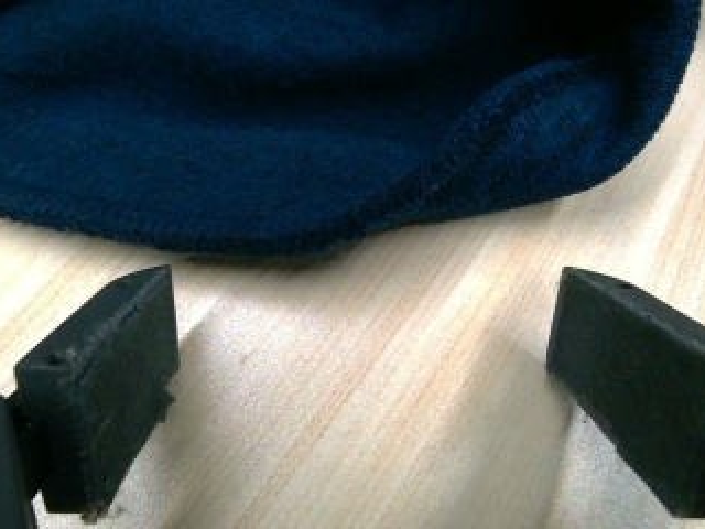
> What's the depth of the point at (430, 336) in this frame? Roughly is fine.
Depth: 4 inches.
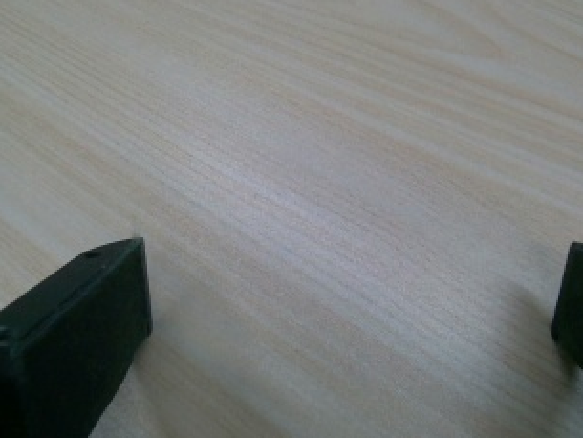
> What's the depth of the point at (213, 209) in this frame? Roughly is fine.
Depth: 5 inches.
